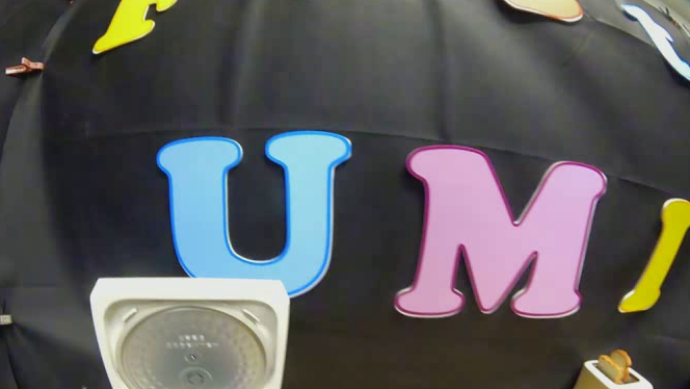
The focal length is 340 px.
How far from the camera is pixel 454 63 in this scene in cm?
50.1

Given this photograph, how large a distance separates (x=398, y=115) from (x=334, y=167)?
141 millimetres

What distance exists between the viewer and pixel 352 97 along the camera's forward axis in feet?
1.72

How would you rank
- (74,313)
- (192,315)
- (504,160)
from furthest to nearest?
(74,313) → (504,160) → (192,315)

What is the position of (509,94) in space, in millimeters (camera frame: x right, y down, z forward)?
(274, -201, 489)

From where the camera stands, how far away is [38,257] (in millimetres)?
525

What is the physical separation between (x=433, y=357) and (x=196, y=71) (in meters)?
0.75

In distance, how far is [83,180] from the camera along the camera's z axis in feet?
1.87

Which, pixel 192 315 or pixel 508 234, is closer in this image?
pixel 192 315

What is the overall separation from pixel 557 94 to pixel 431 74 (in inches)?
8.97

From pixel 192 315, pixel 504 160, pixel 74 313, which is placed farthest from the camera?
pixel 74 313

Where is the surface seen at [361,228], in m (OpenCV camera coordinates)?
(0.026, 0.061, 0.531)

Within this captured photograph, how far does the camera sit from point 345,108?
20.66 inches

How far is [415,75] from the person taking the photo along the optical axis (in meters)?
0.51

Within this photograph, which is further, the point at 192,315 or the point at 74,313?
the point at 74,313

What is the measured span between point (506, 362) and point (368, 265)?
357 mm

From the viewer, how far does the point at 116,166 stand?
0.56 meters

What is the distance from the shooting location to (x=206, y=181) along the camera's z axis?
54.5cm

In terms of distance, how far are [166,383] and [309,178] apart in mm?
411

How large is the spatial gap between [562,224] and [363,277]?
36.9 centimetres

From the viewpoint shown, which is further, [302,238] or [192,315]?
[302,238]

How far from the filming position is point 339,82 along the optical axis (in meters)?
0.53

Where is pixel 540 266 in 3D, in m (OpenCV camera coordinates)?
(0.346, 0.122, 0.498)
